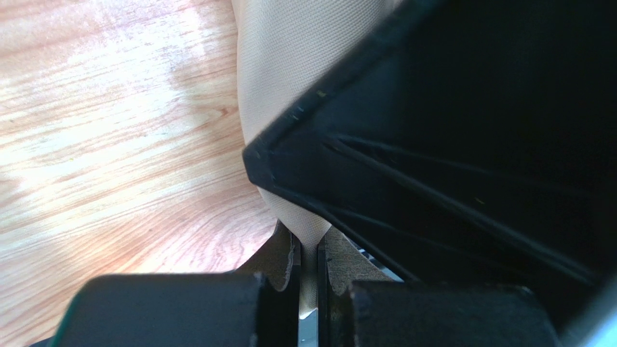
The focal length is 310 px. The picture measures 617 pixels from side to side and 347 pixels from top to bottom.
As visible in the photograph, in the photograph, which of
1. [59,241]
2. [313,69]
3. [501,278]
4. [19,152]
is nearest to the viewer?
[501,278]

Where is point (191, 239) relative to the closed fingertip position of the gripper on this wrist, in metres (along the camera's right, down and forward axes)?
(-0.057, 0.011, 0.000)

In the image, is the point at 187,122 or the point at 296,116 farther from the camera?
the point at 187,122

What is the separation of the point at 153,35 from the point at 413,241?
0.10 meters

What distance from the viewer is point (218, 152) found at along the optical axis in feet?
0.43

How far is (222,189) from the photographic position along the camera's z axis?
0.460ft

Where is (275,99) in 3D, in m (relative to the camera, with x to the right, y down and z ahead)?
(-0.012, -0.026, 0.104)

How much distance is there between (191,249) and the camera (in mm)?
152

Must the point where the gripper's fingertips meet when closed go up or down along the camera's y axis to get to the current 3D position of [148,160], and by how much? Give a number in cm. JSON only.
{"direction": "up", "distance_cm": 2.6}

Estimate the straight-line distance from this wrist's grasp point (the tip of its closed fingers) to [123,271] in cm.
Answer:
9.5

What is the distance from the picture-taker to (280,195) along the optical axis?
89mm

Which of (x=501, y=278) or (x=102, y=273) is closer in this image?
(x=501, y=278)

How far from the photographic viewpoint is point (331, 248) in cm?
9.3

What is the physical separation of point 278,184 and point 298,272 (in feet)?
0.08

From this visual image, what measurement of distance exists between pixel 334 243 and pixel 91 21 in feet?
0.34

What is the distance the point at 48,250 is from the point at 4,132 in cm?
5.5

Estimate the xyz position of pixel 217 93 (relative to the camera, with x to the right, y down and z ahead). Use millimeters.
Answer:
(-37, -32, 119)

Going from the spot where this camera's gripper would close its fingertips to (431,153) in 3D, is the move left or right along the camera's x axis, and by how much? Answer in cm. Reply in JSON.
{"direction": "right", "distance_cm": 2.3}

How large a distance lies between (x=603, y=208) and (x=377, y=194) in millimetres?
37

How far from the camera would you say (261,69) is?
102mm

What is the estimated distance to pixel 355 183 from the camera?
0.236 feet

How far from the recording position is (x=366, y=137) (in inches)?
2.56

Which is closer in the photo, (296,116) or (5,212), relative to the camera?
(296,116)

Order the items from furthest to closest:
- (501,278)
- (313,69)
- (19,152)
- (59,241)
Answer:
(59,241)
(19,152)
(313,69)
(501,278)

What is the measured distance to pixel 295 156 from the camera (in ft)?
0.26

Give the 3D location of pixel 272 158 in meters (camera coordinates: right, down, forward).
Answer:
(-0.011, -0.005, 0.083)
